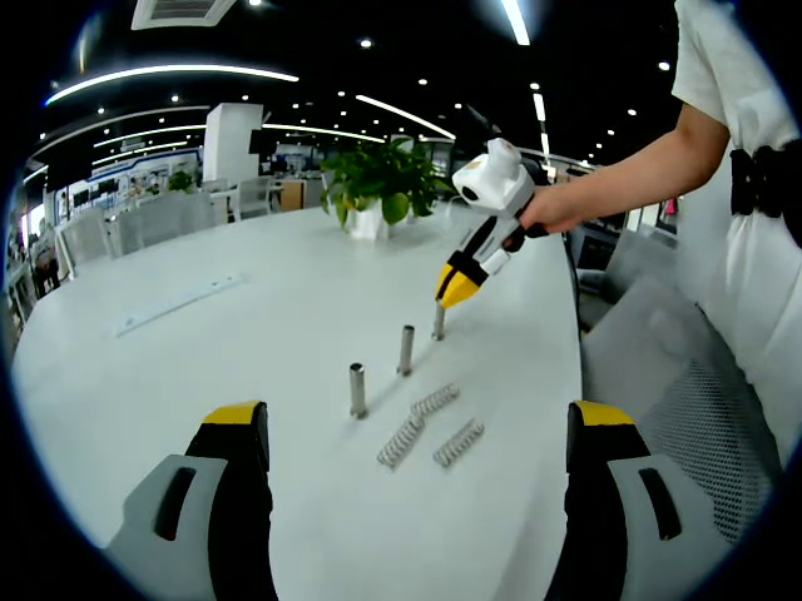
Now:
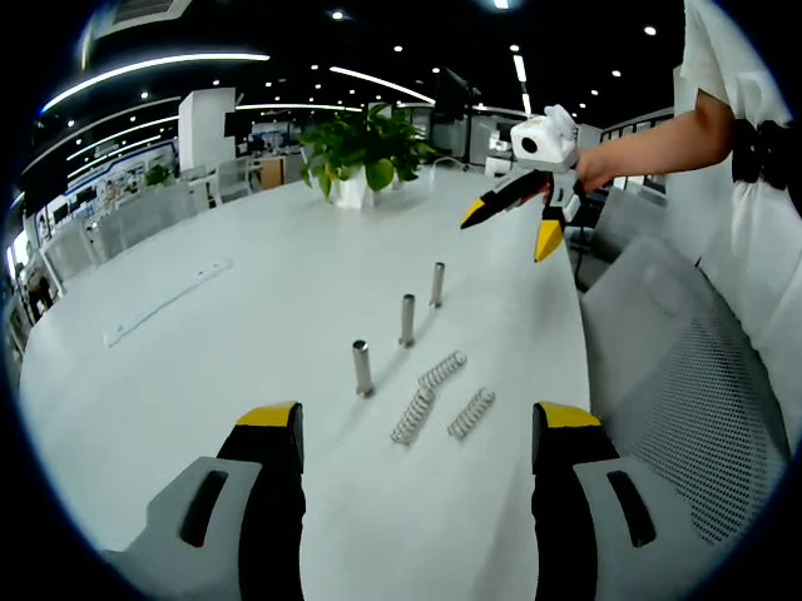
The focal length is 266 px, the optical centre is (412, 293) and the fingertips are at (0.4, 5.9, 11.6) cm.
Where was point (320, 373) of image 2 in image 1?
[317, 391]
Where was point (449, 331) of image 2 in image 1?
[446, 363]
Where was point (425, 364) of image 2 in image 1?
[419, 393]
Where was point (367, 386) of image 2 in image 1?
[361, 408]
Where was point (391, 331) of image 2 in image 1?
[389, 359]
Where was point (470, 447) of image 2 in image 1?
[454, 475]
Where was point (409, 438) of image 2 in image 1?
[395, 460]
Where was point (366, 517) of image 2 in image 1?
[345, 530]
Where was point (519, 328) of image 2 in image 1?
[515, 364]
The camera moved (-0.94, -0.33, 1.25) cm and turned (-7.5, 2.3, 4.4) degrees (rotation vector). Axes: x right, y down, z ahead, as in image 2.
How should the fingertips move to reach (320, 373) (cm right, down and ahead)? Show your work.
Same point in image 1: (317, 391)
Lens distortion: too large to triangulate
Estimated depth ≈ 23.3 cm
Right of the camera ≈ -8.7 cm
Down from the camera ≈ 7.6 cm
From the fingertips = (right, down, depth) - fingertips = (-8.7, 7.6, 23.3) - (0.4, 5.9, 11.6) = (-9.1, 1.7, 11.7) cm
If I closed now, would that point be between the fingertips? no
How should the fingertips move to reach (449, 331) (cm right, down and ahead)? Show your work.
Same point in image 1: (446, 363)
Lens distortion: too large to triangulate
Estimated depth ≈ 29.8 cm
Right of the camera = (x - centre x) * depth / focal length = (449 - 412) * 29.8 / 266 = 4.1 cm
Down from the camera = (y - centre y) * depth / focal length = (331 - 293) * 29.8 / 266 = 4.3 cm
From the fingertips = (right, down, depth) - fingertips = (4.1, 4.3, 29.8) - (0.4, 5.9, 11.6) = (3.7, -1.6, 18.2) cm
If I closed now, would that point be between the fingertips? no
